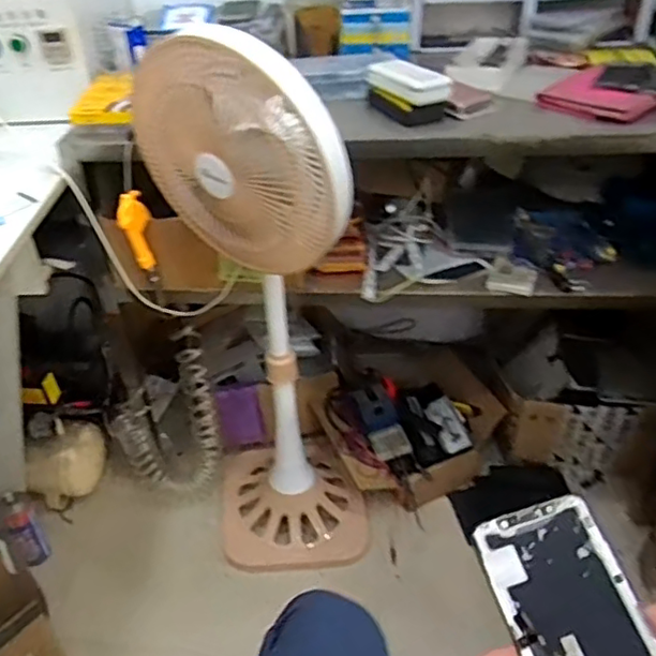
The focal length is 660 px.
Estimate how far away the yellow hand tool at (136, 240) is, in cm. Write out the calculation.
Edge pixels: (118, 197), (158, 279)
Actual span across the view ≈ 14.9 cm
Span in the image = √((158 − 118)² + (279 − 197)²) = 91 px
Depth = focal length × actual span / span in the image = 660 × 14.9 / 91 = 108.1 cm
